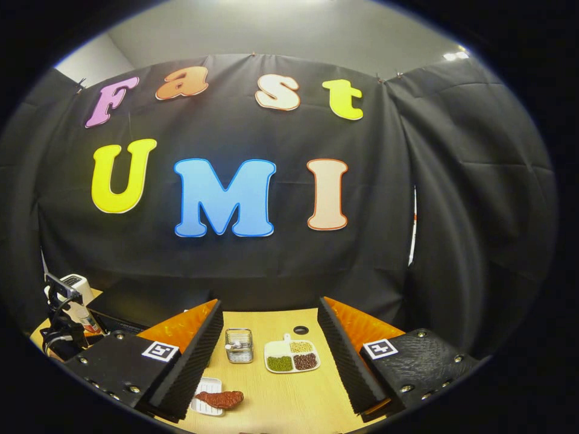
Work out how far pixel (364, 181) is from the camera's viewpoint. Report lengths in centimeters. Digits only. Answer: 72.2
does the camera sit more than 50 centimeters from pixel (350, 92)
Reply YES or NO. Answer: YES
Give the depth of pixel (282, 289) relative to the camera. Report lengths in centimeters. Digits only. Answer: 67.9
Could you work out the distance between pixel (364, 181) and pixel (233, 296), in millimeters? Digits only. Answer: 713
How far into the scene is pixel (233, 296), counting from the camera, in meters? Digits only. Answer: 0.636
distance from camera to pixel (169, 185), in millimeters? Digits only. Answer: 549
